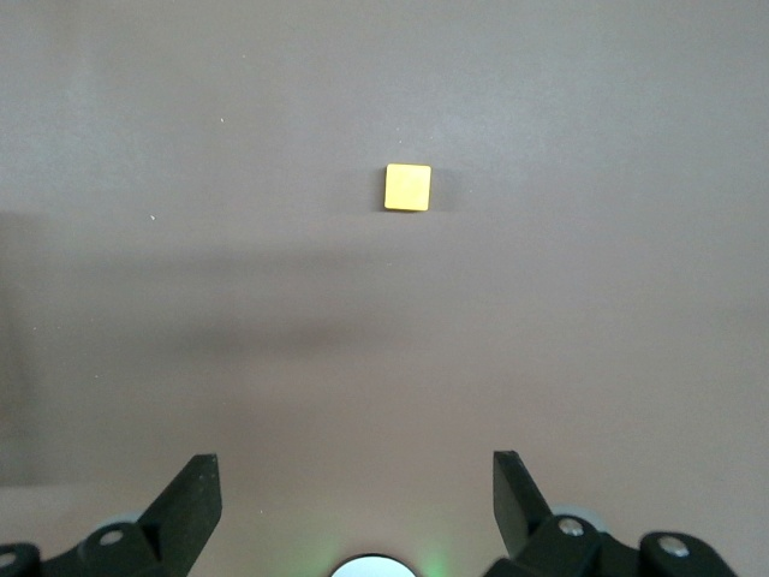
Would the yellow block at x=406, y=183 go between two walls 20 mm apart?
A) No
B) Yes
A
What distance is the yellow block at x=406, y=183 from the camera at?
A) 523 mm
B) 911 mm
A
